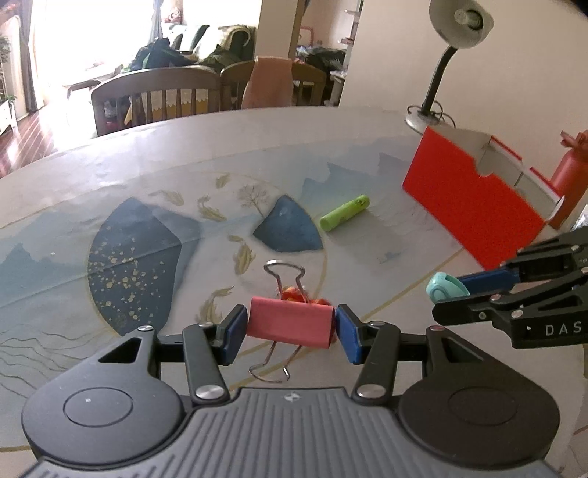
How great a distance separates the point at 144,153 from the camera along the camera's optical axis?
1.179 feet

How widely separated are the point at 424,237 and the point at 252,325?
26.1 cm

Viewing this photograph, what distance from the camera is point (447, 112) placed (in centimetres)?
77.9

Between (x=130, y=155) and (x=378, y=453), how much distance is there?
44.4cm

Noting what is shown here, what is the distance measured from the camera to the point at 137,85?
0.680 meters

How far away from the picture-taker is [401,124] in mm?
647

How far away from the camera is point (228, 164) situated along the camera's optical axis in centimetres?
36.4

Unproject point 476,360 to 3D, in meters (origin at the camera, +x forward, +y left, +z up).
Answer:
(0.068, -0.059, -0.037)

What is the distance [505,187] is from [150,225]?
1.317ft

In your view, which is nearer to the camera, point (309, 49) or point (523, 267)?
point (523, 267)

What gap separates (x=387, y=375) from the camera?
0.212 feet

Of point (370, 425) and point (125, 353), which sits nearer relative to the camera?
point (370, 425)

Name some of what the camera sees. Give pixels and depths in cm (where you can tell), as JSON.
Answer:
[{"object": "sharpener", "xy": [446, 289], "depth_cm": 17.0}, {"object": "pink binder clip", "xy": [290, 324], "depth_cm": 14.9}, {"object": "red open box", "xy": [470, 198], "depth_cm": 29.5}, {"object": "desk lamp", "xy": [456, 22]}, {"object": "red bottle", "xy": [567, 169]}, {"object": "keychain", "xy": [294, 294]}]

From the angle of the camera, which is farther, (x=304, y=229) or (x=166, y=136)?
(x=166, y=136)

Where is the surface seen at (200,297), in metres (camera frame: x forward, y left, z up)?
(0.217, 0.075, -0.044)

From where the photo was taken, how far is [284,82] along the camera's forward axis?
36.62 inches

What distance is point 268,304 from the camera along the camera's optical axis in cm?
15.4

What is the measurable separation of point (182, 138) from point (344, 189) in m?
0.272
